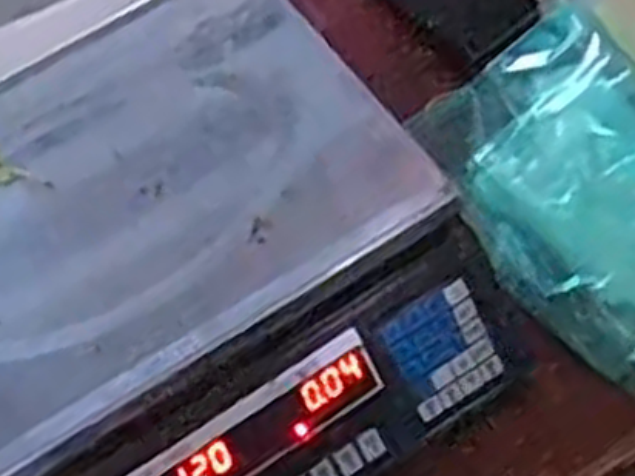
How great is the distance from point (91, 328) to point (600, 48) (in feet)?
1.249

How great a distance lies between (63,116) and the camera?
2.091ft

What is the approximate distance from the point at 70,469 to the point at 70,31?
32.25 inches

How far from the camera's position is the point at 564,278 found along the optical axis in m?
0.676

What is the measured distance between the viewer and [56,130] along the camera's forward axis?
63.2cm

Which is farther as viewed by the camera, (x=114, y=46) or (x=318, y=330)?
(x=114, y=46)

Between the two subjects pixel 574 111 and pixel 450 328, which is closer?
pixel 450 328

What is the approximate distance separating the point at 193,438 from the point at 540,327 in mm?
227

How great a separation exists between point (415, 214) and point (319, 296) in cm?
6.8

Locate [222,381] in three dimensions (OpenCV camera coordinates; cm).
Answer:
(-5.0, 7.6, 57.3)

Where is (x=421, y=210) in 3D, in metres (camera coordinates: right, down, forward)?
(0.056, -0.014, 0.596)

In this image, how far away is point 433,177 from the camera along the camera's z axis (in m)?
0.609

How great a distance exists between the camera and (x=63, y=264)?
59.2cm

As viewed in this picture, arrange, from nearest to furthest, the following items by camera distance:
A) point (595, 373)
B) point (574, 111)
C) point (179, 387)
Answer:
1. point (179, 387)
2. point (595, 373)
3. point (574, 111)

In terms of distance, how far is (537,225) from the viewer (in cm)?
69.3

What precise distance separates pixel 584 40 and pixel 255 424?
0.348m

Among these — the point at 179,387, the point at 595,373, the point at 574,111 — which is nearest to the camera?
the point at 179,387

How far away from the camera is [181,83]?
2.089ft

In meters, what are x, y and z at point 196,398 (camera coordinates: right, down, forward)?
(-0.064, 0.084, 0.569)

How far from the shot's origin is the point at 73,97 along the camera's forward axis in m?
0.646

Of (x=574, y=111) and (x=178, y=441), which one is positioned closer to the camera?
(x=178, y=441)

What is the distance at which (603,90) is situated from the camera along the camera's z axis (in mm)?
724

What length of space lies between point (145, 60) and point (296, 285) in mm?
172
